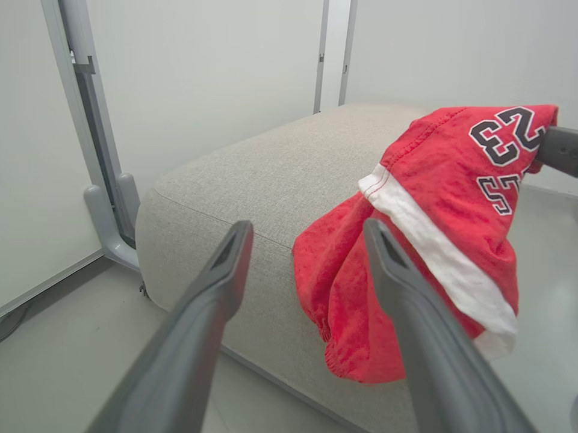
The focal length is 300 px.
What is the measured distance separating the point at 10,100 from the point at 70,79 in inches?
4.36

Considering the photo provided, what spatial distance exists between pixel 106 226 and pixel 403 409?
73.1 centimetres

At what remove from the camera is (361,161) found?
510 millimetres

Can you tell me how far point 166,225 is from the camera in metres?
0.455

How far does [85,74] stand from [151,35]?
0.177 meters

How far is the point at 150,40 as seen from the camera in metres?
0.682

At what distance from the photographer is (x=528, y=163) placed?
0.158 metres

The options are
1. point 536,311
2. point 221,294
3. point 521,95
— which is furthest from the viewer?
point 521,95

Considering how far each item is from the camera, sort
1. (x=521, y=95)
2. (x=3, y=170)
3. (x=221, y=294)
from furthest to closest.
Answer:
(x=521, y=95) → (x=3, y=170) → (x=221, y=294)

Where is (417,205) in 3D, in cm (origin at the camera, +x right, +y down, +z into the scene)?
(8.3, -0.7, 18.3)

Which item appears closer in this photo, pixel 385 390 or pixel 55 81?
pixel 385 390

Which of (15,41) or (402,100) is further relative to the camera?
(402,100)

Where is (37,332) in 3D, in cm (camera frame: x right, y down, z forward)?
(-52.5, 24.2, 64.2)

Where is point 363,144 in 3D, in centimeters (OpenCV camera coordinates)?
(15.3, -14.7, 58.6)

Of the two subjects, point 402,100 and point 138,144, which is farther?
point 402,100

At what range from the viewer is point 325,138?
617 millimetres

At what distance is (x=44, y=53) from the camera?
52.9cm

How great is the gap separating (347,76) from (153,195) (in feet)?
4.053

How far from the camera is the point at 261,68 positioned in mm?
1037

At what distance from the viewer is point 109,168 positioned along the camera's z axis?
2.329 feet

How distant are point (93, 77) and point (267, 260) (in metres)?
0.559

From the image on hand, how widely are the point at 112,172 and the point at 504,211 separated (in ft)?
2.571

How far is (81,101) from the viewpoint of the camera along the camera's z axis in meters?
0.611
